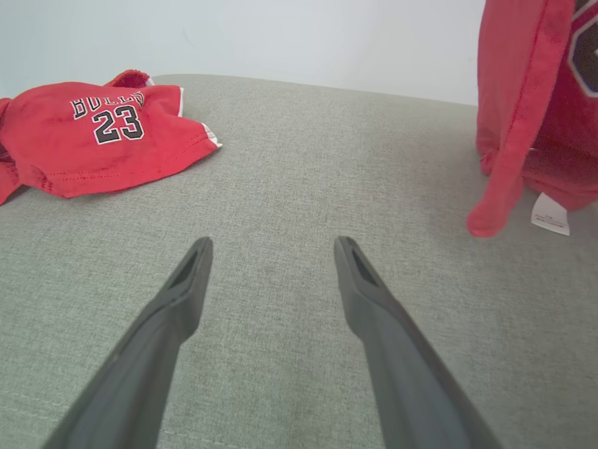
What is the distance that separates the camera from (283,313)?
0.17 meters

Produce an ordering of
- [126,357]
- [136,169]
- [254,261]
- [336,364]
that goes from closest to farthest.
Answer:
1. [126,357]
2. [336,364]
3. [254,261]
4. [136,169]

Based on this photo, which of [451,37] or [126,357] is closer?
[126,357]

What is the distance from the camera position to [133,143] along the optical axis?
0.24 metres

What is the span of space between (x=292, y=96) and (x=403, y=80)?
1.200ft

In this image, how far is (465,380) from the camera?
0.532 ft

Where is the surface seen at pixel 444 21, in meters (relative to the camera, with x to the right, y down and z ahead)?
(0.266, -0.372, 0.573)

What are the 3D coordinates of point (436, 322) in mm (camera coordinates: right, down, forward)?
(82, 58, 181)

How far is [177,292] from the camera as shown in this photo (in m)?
0.08

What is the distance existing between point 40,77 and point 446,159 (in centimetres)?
93.1

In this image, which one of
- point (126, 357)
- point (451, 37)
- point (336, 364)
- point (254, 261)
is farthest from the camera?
point (451, 37)

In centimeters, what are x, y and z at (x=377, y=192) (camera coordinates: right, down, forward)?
(6.3, -2.5, 24.8)

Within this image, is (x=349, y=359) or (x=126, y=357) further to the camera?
(x=349, y=359)

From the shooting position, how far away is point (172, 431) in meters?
0.13

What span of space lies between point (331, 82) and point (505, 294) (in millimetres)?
574

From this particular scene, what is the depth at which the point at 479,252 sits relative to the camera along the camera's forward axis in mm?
217

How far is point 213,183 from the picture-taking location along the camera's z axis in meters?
0.24

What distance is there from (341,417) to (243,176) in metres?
0.18

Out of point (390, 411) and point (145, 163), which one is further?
point (145, 163)

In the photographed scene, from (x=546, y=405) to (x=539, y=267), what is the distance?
0.09m

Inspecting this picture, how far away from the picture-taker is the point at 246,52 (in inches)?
24.87

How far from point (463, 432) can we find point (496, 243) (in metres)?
0.21

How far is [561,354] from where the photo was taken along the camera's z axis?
0.576 feet
